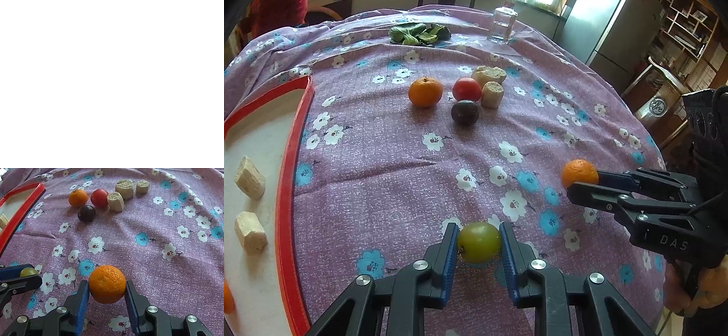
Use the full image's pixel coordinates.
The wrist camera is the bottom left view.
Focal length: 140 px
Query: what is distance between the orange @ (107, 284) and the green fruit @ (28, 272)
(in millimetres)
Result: It comes to 108 mm.
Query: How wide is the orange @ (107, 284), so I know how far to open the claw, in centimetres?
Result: It measures about 3.2 cm.
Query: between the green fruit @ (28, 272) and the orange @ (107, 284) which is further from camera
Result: That would be the green fruit.
